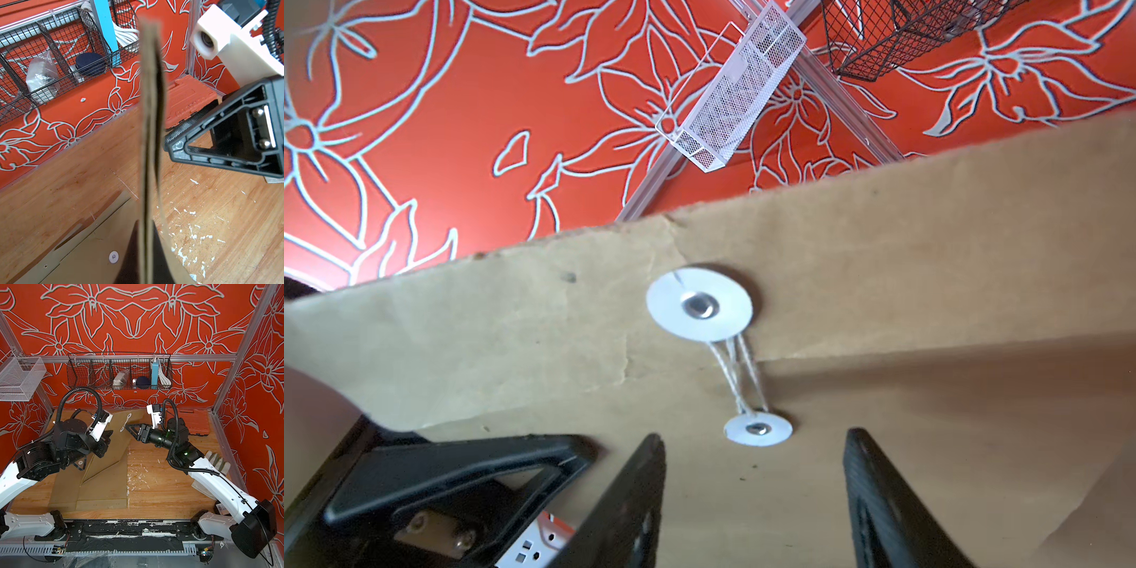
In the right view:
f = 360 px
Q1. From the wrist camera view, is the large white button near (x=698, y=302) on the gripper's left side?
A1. Yes.

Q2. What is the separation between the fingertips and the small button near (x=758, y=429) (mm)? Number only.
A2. 36

